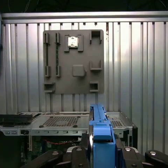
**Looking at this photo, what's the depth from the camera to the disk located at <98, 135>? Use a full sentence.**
The distance between the lens and the disk located at <98, 135> is 5.1 inches.

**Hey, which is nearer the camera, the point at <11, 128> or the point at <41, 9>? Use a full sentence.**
Of the point at <11, 128> and the point at <41, 9>, the lower depth value goes to the point at <11, 128>.

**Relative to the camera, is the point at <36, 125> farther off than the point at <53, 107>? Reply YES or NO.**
NO

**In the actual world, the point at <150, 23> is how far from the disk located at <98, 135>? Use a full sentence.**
Measured point to point, the point at <150, 23> and the disk located at <98, 135> are 18.7 inches apart.

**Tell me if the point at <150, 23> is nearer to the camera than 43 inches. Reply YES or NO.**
YES

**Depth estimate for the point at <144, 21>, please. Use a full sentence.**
In camera coordinates, the point at <144, 21> has a depth of 18.3 inches.

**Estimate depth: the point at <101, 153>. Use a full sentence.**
Measured from the camera, the point at <101, 153> is 5.0 inches away.

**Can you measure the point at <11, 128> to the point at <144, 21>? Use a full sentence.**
Measured point to point, the point at <11, 128> and the point at <144, 21> are 20.3 inches apart.

